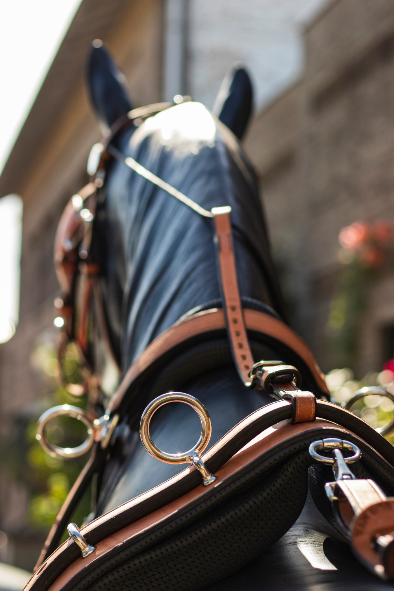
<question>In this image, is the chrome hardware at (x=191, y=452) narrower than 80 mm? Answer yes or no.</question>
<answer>Yes.</answer>
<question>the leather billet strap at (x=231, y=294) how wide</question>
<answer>Around 17 mm.</answer>
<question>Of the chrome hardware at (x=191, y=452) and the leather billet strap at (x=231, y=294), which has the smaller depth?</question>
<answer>The chrome hardware.</answer>
